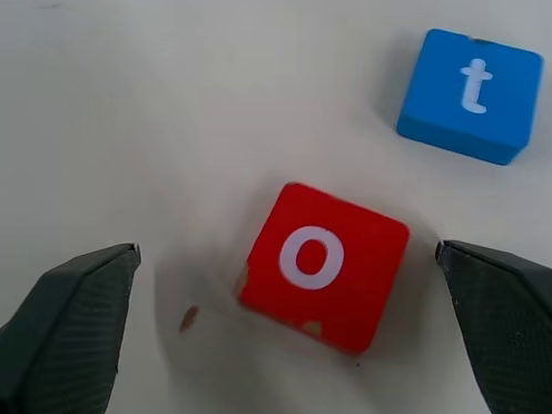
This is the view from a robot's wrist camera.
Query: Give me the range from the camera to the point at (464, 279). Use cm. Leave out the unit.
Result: 8.9
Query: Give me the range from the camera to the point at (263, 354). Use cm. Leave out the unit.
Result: 10.1
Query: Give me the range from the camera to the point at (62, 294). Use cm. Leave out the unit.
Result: 6.9
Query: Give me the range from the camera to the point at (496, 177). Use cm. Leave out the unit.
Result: 11.5
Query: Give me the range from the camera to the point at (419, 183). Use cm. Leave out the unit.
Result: 11.5
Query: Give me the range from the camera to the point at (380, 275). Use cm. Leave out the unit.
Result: 9.8
